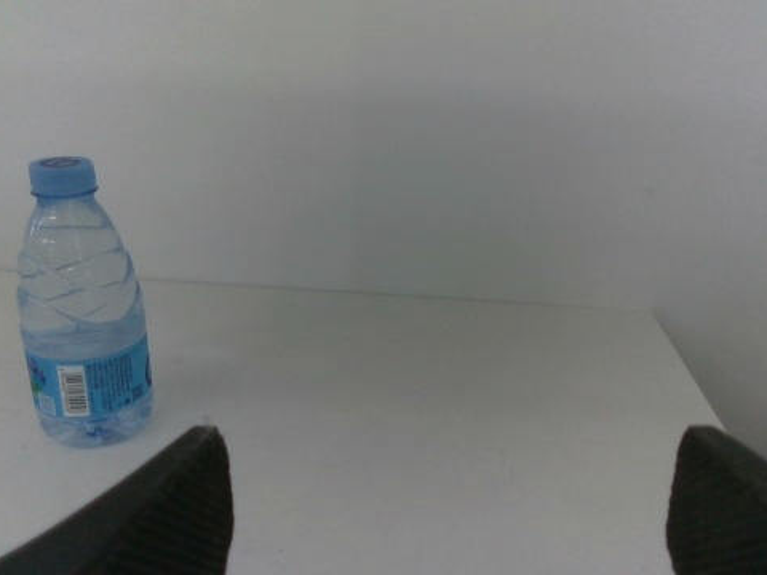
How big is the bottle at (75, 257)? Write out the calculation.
True span ≈ 16.7 cm
Edges: (64, 156), (96, 445)
Span in the image = √((96 - 64)² + (445 - 156)²) = 291 px
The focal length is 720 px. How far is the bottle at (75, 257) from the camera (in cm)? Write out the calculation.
Distance from the camera = focal length · true span / span in the image = 720 · 16.7 / 291 = 41.3 cm
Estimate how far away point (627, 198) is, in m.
0.61
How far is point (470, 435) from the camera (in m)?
0.46
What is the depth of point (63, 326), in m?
0.40
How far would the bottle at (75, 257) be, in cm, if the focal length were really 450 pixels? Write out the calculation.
Distance from the camera = focal length · true span / span in the image = 450 · 16.7 / 291 = 25.8 cm
